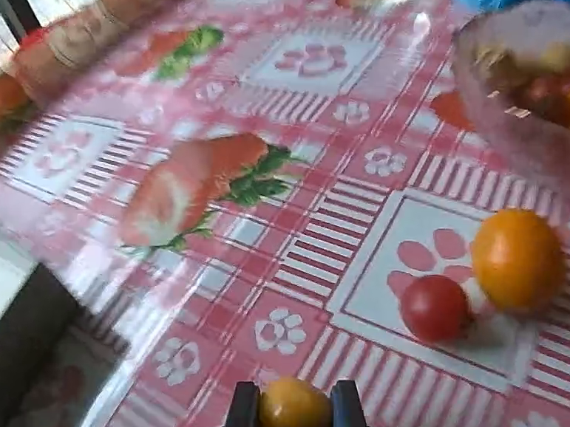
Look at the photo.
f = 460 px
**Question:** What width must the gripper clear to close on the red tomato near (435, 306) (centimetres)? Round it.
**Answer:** approximately 2 centimetres

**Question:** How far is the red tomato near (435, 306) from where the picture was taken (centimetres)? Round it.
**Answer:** approximately 14 centimetres

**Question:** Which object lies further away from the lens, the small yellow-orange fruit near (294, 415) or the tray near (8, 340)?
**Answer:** the tray

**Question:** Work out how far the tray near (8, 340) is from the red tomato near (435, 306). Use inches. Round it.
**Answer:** approximately 6 inches

